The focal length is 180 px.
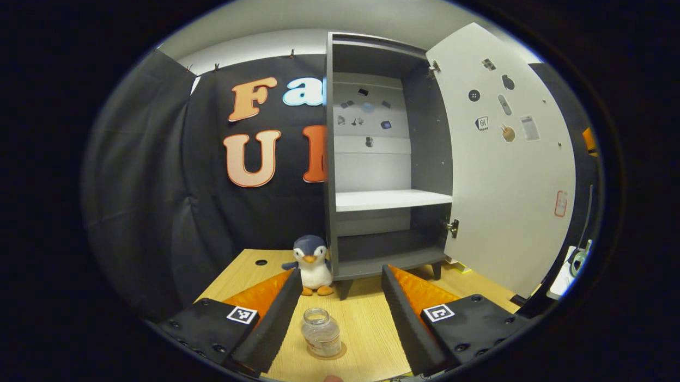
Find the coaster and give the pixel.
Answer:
[335,353]

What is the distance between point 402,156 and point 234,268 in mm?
915

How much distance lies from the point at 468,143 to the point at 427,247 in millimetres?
383

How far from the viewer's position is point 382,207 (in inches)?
15.38

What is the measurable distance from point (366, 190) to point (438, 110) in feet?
1.470

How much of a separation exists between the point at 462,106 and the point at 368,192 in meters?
0.469

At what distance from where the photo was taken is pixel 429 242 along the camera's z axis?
1.743ft

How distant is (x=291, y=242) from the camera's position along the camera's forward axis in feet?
2.824

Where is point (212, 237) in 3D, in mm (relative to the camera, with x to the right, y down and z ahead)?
(-738, 305, 775)

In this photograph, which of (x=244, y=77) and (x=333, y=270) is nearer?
(x=333, y=270)

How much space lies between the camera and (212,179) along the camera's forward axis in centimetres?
78.3

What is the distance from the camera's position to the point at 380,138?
2.217ft

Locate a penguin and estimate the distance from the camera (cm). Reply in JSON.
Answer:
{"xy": [313, 263], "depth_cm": 47.9}

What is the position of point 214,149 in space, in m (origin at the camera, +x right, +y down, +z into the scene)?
(-0.695, -0.265, 0.762)

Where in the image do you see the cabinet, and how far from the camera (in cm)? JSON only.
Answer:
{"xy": [373, 157], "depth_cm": 68.1}

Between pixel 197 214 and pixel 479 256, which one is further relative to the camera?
pixel 197 214

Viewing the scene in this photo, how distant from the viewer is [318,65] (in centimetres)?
81.1

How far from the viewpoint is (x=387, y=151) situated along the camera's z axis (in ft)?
2.247

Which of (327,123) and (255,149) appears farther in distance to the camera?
(255,149)

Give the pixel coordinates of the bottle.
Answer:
[321,332]

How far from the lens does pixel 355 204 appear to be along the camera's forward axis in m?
0.384

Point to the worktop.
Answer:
[367, 326]
